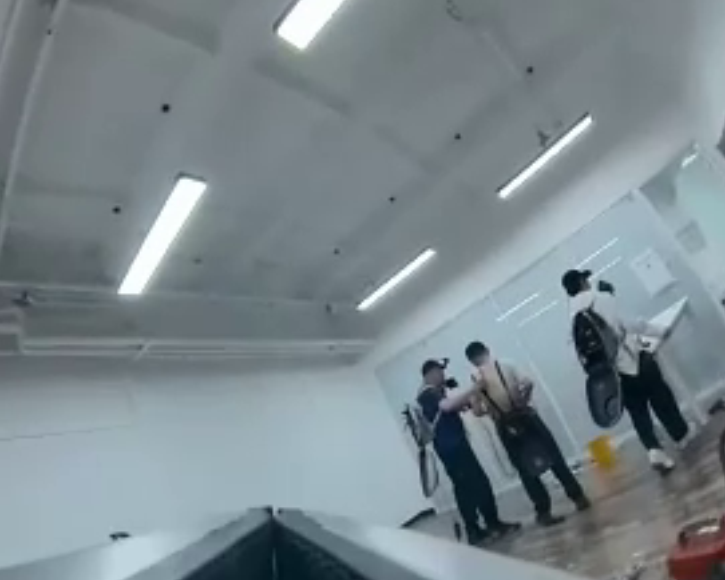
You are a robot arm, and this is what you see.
Let me know the depth of the surface at x=210, y=257. Tell me briefly.
Answer:
Depth: 459 cm.
Please tell me the depth of the surface at x=250, y=367 as seen from the camera. Tell me briefly.
Answer:
Looks like 505 cm.
What's the length of the vector from the surface at x=295, y=407 to the surface at x=236, y=445? Tell me briefly.
Answer:
roughly 113 cm
Looking at this photo, is the surface at x=236, y=445 farther from the camera than the surface at x=485, y=25?
Answer:
yes
Work out which of the surface at x=295, y=407 and the surface at x=143, y=455 is closer to the camera. Tell me briefly.
Answer:
The surface at x=143, y=455 is nearer.
I need to know: is the surface at x=613, y=257 over 1100 cm from the camera?
Answer:
no
Please compute the straight-line distance between the surface at x=613, y=257 and the surface at x=143, y=455. Tell me briefly.
Answer:
About 582 cm, straight-line.
